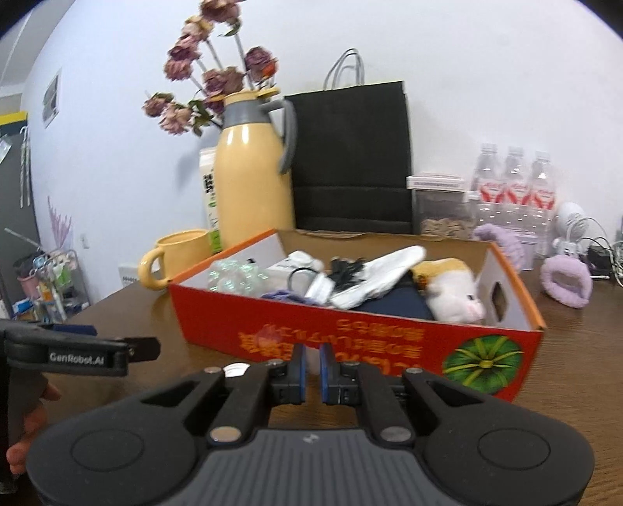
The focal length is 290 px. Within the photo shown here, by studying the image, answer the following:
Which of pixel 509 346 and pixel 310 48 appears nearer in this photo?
pixel 509 346

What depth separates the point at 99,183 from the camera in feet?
3.28

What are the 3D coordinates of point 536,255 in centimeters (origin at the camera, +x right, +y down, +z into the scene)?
(47.0, -5.4, 47.2)

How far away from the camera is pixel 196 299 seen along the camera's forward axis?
0.820ft

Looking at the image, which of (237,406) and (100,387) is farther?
(100,387)

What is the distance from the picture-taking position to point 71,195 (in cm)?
114.9

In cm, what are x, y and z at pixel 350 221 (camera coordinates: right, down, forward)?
(7.4, -11.4, 54.3)

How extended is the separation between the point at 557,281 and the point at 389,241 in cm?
26.5

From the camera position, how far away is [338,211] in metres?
0.55

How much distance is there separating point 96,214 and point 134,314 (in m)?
1.12

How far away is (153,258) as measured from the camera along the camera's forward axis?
391 millimetres

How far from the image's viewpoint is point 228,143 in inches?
16.74

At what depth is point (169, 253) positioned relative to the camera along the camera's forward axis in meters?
0.41

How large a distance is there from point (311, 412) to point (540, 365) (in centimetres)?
21.8

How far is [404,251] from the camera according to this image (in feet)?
0.86

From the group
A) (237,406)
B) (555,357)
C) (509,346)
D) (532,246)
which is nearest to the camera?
(237,406)

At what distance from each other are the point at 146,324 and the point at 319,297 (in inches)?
9.14

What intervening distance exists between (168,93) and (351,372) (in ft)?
2.47

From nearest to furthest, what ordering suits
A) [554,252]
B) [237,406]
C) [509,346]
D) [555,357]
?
[237,406], [509,346], [555,357], [554,252]

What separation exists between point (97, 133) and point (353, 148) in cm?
118.0

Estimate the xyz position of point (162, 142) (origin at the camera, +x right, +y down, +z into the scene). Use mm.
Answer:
(-495, -459, 786)

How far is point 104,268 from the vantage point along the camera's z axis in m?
1.20

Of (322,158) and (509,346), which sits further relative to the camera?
(322,158)
